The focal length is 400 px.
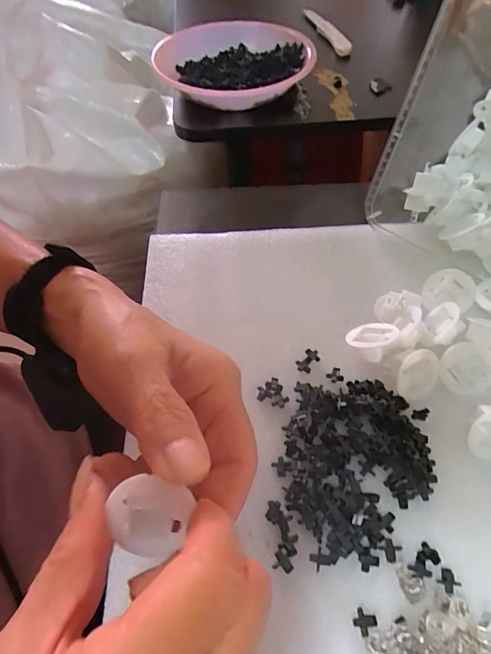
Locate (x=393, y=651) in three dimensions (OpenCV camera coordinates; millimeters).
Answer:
(66, 145, 177)

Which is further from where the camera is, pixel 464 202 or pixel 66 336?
pixel 464 202

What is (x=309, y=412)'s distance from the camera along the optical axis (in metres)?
0.24

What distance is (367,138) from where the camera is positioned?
19.54 inches

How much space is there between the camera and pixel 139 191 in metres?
0.47

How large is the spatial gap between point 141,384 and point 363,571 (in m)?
0.14

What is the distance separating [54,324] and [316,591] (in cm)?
19.6

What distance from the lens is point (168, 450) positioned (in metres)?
0.14

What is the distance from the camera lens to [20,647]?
113 millimetres

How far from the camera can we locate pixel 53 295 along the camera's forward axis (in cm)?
22.5

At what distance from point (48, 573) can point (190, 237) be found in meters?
0.26

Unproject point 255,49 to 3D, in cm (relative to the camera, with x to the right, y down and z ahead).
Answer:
(1.3, -35.8, 51.3)

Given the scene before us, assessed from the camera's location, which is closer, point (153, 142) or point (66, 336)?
point (66, 336)

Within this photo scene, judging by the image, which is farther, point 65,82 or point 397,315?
point 65,82

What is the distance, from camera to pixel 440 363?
9.73 inches

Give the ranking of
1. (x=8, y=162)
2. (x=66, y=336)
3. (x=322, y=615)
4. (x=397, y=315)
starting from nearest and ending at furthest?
1. (x=322, y=615)
2. (x=66, y=336)
3. (x=397, y=315)
4. (x=8, y=162)

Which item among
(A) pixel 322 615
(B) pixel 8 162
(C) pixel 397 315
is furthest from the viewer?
(B) pixel 8 162

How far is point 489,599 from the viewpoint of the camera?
0.633 feet

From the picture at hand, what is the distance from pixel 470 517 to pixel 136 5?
3.972 ft

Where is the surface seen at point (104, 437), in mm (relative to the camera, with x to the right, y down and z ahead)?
(-133, 105, 376)

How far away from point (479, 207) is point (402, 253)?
0.07 metres

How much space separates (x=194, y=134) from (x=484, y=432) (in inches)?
16.73

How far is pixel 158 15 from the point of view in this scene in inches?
38.95
